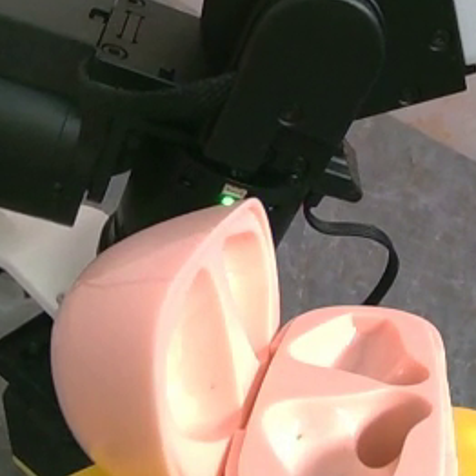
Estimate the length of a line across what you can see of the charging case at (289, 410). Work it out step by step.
Actual span ≈ 3.7 cm
Edges: (62, 410), (451, 410)
Apparent span = 451 − 62 = 389 px
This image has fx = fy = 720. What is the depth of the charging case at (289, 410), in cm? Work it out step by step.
Depth = focal length × actual span ÷ apparent span = 720 × 3.7 ÷ 389 = 6.8 cm
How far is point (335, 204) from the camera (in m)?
0.58
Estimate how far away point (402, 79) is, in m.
0.19
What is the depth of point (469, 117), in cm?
76.7
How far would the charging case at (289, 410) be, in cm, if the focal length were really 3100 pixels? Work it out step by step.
Depth = focal length × actual span ÷ apparent span = 3100 × 3.7 ÷ 389 = 29.5 cm
